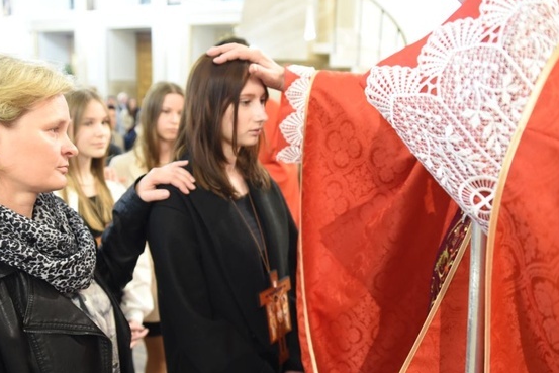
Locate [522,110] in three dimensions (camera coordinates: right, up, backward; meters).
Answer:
(0.33, 0.10, -0.65)

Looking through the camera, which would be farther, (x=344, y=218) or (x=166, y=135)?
(x=166, y=135)

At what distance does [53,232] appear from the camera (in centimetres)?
110

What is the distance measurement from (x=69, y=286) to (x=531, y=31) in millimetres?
1056

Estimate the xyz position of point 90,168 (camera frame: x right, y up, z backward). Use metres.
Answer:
(-0.94, 0.09, -2.32)

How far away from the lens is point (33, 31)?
202 inches

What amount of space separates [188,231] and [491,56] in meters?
1.01

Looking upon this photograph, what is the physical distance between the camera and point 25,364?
3.28 feet

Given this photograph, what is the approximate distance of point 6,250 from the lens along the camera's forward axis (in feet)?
3.22

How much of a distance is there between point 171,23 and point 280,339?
9.88m

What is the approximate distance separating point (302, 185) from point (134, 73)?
1132 centimetres

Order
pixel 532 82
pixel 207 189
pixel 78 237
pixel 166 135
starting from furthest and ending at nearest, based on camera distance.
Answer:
pixel 166 135 → pixel 207 189 → pixel 78 237 → pixel 532 82

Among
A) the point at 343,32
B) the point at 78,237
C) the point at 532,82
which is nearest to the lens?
the point at 532,82

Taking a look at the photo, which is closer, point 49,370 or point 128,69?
point 49,370

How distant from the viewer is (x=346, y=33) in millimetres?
8033

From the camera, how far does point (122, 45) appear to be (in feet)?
35.8

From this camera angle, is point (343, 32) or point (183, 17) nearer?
point (343, 32)

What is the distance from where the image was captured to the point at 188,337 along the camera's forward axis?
55.0 inches

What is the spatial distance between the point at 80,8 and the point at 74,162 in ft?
24.3

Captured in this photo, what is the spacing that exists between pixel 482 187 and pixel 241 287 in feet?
3.06

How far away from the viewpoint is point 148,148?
2947 mm

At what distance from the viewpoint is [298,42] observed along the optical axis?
7717 millimetres

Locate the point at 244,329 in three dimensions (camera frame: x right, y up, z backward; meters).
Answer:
(-0.11, -0.45, -1.48)
